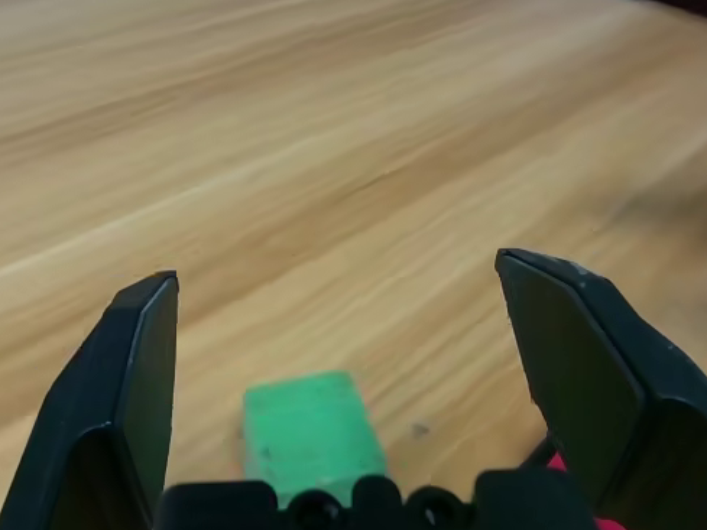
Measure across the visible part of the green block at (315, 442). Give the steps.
True size: about 4.3 cm
Edges: (245, 456), (373, 431)
Size in the image = sqrt((373 - 245)^2 + (456 - 431)^2) = 130 px
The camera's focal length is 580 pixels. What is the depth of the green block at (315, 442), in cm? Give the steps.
Distance from the camera = focal length * true size / size in the image = 580 * 4.3 / 130 = 19.2 cm
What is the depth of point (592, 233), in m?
0.322
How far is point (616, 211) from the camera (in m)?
0.336
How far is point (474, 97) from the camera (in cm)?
42.5
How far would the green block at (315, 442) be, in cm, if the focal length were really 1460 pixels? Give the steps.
Distance from the camera = focal length * true size / size in the image = 1460 * 4.3 / 130 = 48.3 cm
